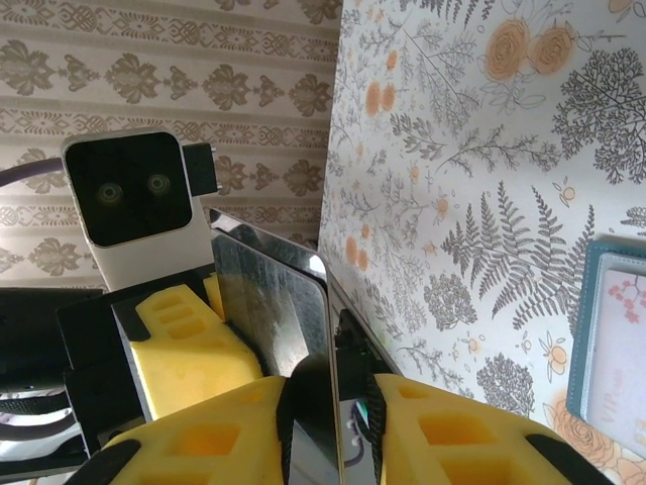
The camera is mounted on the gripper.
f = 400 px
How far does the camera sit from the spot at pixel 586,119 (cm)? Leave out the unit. 22.2
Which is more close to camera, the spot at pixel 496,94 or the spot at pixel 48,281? spot at pixel 496,94
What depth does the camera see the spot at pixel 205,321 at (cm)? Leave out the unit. 12.1
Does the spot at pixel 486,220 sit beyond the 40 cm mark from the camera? no
